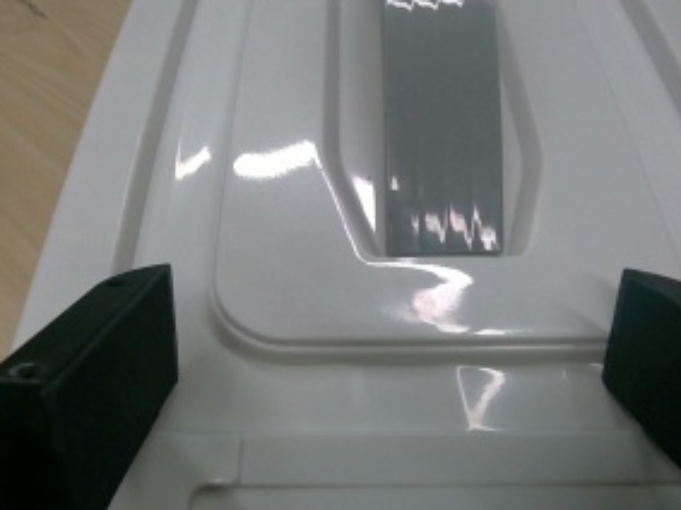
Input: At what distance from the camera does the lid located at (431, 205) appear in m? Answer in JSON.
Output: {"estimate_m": 0.144}
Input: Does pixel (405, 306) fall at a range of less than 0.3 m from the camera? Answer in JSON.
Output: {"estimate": true}
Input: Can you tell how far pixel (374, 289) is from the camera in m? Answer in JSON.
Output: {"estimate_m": 0.127}
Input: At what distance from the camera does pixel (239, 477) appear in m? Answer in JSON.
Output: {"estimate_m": 0.091}
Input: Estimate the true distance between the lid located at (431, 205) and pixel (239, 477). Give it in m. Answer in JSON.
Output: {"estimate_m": 0.086}
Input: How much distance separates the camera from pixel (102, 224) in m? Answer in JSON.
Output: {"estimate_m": 0.128}
